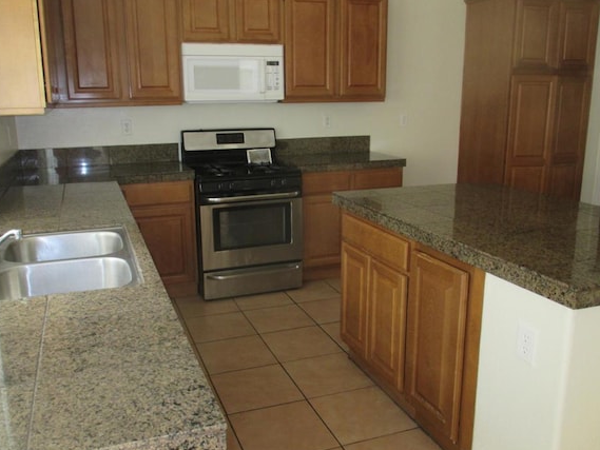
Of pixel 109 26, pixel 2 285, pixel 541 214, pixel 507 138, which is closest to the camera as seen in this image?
pixel 2 285

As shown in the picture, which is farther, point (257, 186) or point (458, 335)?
point (257, 186)

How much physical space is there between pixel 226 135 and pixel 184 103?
0.41m

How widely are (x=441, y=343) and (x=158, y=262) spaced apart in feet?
7.58

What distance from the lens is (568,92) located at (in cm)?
478

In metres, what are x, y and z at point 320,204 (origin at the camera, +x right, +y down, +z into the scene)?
(0.15, -0.15, 4.21)

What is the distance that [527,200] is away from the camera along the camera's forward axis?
2.68 m

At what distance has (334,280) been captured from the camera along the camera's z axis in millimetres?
4364

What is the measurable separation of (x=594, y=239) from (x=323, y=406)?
136 cm

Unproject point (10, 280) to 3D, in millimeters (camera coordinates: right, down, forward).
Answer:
(-953, 184, 1825)

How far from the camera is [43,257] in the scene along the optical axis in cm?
217

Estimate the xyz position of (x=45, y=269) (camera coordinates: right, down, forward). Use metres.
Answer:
(-0.88, 0.15, 1.92)

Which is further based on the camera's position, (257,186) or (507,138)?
(507,138)

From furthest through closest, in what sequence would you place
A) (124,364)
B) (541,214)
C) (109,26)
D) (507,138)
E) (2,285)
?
(507,138) > (109,26) > (541,214) > (2,285) > (124,364)

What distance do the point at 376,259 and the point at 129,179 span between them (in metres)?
1.87

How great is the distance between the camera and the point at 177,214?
3832 mm

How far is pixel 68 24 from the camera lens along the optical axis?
141 inches

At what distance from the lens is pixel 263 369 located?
9.70 feet

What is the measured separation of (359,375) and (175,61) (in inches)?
96.1

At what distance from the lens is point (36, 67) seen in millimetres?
2514

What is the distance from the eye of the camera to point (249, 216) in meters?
3.94

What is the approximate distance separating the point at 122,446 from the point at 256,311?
291 cm

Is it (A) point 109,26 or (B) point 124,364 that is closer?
(B) point 124,364
